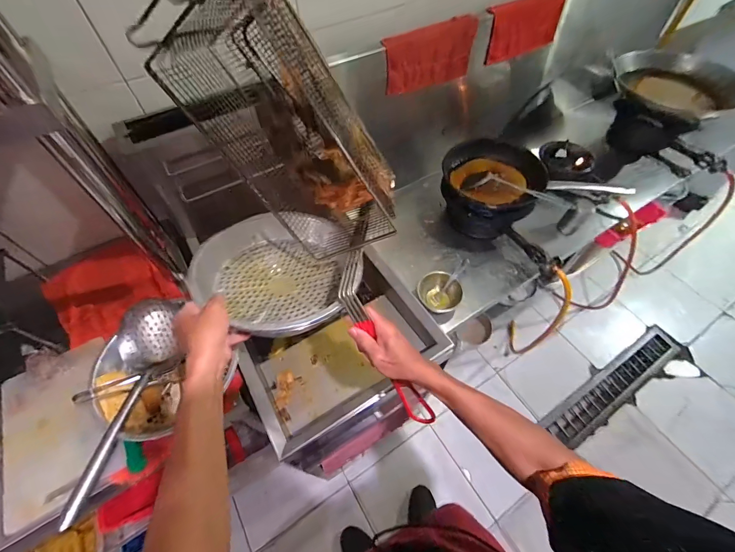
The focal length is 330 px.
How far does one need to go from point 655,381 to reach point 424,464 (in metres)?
1.186

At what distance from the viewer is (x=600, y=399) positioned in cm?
152.0

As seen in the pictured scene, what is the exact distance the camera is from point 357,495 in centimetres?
129.0

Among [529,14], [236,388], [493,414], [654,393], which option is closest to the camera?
[493,414]

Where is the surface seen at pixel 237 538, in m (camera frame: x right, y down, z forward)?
(-0.480, 0.970, 1.223)

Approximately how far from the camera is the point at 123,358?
0.642m

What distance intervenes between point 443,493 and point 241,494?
2.596ft

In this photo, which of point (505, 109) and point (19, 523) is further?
point (505, 109)

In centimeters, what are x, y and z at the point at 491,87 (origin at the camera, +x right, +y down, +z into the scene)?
(65.4, -98.9, 173.5)

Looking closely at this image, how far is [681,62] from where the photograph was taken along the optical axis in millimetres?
1286

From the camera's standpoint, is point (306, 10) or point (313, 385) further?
point (306, 10)

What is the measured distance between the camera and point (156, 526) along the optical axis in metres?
0.293

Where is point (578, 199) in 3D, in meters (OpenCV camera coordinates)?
(0.693, -0.252, 1.084)

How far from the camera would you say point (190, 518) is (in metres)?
0.300

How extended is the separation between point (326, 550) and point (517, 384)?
3.444 feet

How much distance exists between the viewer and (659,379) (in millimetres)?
1579

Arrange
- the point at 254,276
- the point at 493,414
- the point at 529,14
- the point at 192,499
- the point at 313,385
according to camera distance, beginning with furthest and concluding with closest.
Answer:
1. the point at 529,14
2. the point at 313,385
3. the point at 254,276
4. the point at 493,414
5. the point at 192,499

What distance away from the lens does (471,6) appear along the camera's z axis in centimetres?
101.5

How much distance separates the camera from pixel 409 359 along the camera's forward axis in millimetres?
462

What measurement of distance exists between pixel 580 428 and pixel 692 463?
401 millimetres

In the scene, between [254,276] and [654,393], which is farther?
[654,393]

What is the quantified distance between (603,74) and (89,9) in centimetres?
207.1

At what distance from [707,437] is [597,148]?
133.7 centimetres
